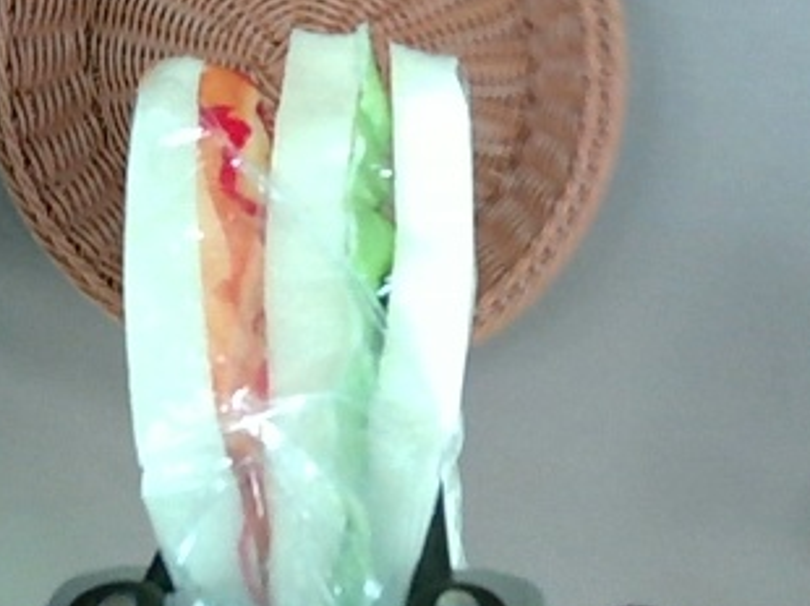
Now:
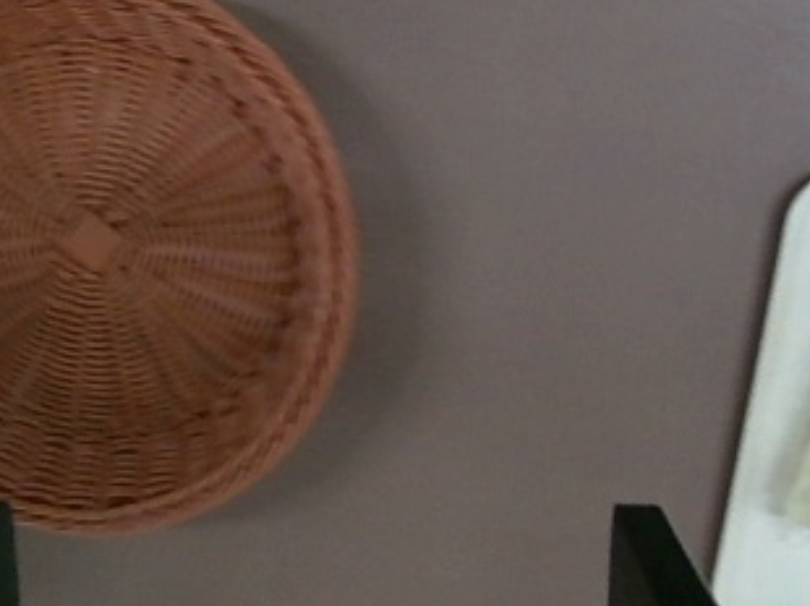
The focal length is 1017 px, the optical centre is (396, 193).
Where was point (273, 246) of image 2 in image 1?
[501, 117]
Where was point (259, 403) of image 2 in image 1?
hidden
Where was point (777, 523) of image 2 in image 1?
out of view
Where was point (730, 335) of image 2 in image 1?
out of view
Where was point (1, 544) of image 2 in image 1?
on the gripper
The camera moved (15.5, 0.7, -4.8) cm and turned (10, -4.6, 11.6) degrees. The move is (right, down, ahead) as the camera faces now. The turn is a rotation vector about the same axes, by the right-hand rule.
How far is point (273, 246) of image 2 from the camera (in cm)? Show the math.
Match in image 1: (501, 117)
Lens distortion: small
With the camera's turn undone = (501, 117) rotated by (-10, 4.6, -11.6) degrees = (584, 266)
Shift in x = 584 - 273 = 311 px
Pixels from centre = 584 - 396 = 188 px
Depth = (focal length * move right - pixels from centre * move ahead) / shift = (1017 * 15.5 - 188 * (-4.8)) / 311 = (15763.5 - (-902.4)) / 311 = 16665.9 / 311 = 53.6 cm
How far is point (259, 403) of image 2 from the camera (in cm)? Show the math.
Match in image 1: hidden, so can't triangulate
Depth: about 52.3 cm
